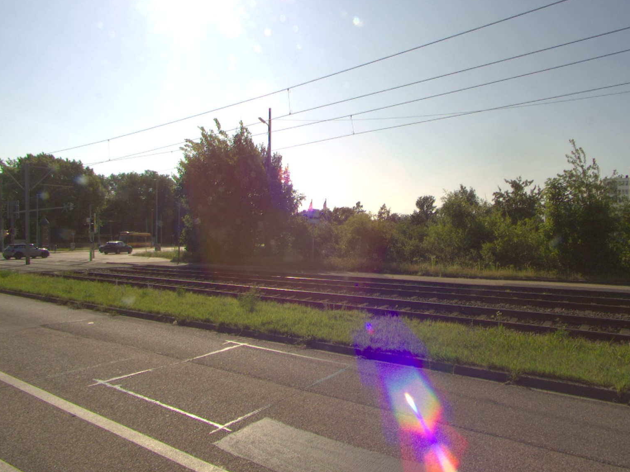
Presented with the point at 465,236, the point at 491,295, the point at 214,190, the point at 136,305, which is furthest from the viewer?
the point at 214,190

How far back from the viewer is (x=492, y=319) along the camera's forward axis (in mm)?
8880

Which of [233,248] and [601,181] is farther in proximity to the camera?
[233,248]

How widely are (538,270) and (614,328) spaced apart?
39.1 feet

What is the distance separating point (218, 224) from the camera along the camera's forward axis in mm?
34832

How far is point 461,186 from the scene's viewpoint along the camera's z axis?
75.6 m

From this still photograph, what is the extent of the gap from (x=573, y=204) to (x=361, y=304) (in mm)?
13320

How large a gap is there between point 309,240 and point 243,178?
248 inches

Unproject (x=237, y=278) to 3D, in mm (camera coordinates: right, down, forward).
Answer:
(-3371, 1798, 17900)

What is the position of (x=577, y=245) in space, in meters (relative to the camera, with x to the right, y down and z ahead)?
(11.97, 0.39, 18.02)

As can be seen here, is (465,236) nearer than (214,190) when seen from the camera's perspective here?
Yes

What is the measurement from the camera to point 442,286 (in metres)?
14.7

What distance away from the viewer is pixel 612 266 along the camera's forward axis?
16963 millimetres

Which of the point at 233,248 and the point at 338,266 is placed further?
the point at 233,248

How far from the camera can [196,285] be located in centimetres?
1626

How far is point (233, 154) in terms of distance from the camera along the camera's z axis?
31836mm

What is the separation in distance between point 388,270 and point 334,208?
28.2 metres

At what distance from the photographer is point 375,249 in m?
24.6

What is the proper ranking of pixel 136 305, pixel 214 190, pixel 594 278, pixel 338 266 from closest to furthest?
pixel 136 305 < pixel 594 278 < pixel 338 266 < pixel 214 190

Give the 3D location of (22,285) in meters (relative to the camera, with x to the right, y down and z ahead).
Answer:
(-9.13, 1.51, 13.10)

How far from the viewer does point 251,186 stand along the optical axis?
1170 inches

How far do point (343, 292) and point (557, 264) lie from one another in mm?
11547

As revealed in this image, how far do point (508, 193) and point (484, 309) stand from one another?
1256 inches
